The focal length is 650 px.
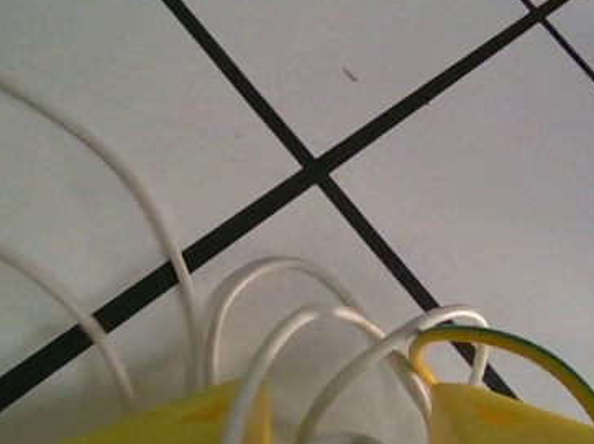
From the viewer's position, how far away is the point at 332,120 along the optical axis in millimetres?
137

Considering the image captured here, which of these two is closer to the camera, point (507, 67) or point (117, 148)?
point (117, 148)

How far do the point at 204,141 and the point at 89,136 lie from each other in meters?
0.021

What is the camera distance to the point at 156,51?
0.417 feet

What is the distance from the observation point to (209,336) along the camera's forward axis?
109 millimetres

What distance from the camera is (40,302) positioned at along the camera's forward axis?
0.101 m

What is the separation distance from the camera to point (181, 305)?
0.109 meters

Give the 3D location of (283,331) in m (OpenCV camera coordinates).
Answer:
(-0.002, 0.018, 0.111)

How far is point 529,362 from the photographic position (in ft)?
0.429

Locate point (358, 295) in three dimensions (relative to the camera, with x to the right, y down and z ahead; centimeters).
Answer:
(1.2, 1.4, 12.2)

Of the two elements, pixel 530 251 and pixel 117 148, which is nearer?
pixel 117 148

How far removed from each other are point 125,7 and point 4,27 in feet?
0.076

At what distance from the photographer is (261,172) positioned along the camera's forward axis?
12.5 centimetres

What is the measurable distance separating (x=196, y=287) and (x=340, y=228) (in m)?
0.032

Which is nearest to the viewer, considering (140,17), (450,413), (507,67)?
(450,413)

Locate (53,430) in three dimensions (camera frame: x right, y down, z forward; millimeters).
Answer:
(-34, 29, 95)

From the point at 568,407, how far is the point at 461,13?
10.2cm

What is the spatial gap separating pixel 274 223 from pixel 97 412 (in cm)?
4.4

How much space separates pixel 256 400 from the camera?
0.088 metres

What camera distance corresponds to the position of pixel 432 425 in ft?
0.301

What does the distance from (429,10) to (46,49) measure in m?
0.095

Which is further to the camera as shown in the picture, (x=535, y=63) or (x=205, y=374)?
(x=535, y=63)

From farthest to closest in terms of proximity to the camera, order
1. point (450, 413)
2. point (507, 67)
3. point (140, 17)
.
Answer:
point (507, 67) > point (140, 17) > point (450, 413)
